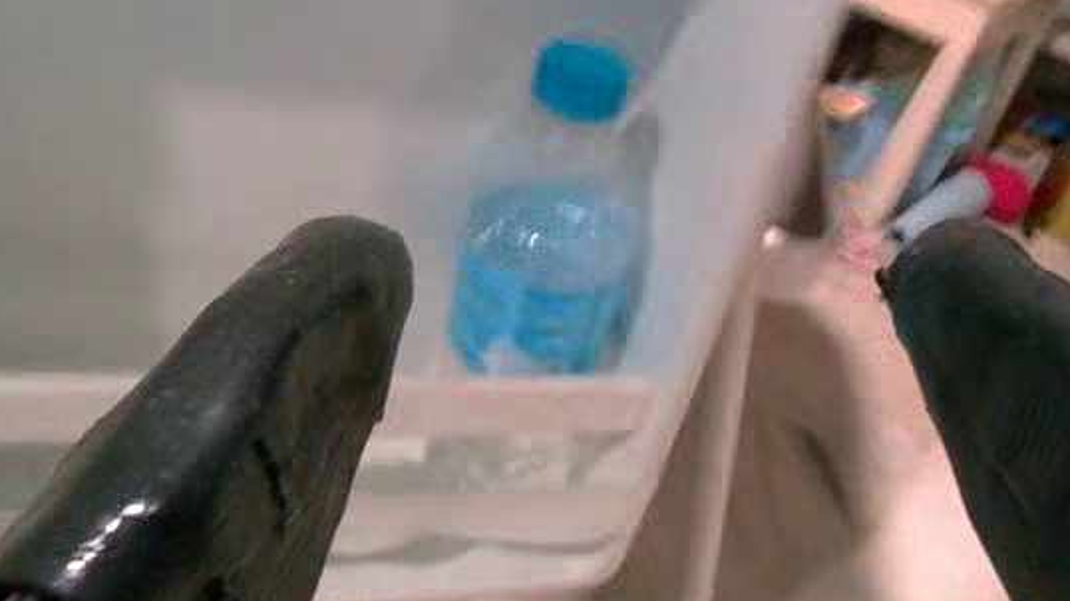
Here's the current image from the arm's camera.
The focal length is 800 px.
Input: Would the bottle seen at column 551, row 253 slide through a gap that the blue cap seen at column 583, row 78 only barely fits through?
Output: no
Input: If the bottle seen at column 551, row 253 were tagged 'small' and the blue cap seen at column 583, row 78 tagged 'large', would the tags be wrong?
Output: yes
